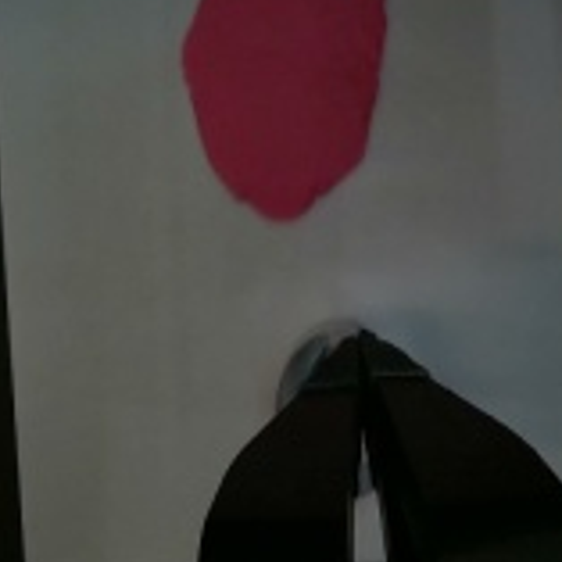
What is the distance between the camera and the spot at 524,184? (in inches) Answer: 9.5in
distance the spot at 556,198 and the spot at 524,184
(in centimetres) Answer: 1.5cm
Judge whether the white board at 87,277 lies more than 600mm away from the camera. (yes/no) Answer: No
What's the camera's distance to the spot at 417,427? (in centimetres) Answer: 9.3cm
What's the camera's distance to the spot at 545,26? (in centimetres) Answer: 23.9cm
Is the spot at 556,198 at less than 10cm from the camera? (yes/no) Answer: No
